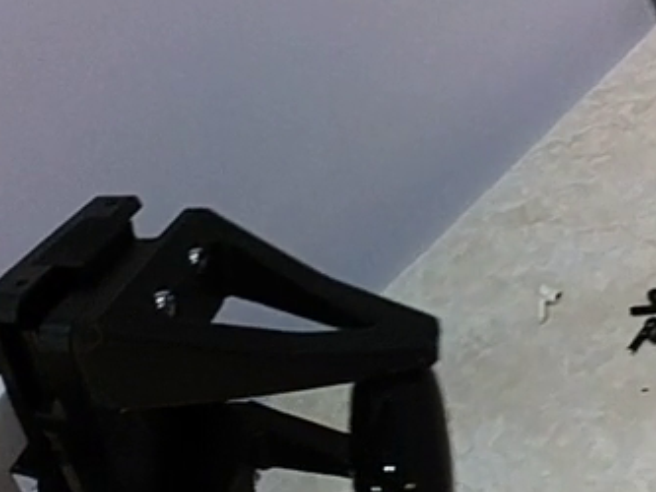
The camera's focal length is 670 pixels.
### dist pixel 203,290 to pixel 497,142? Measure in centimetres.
58.4

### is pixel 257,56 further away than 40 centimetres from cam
Yes

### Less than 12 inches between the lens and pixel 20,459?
Yes

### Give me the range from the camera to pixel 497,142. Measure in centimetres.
70.4

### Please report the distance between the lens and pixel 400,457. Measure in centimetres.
13.9

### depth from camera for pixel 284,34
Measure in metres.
0.584

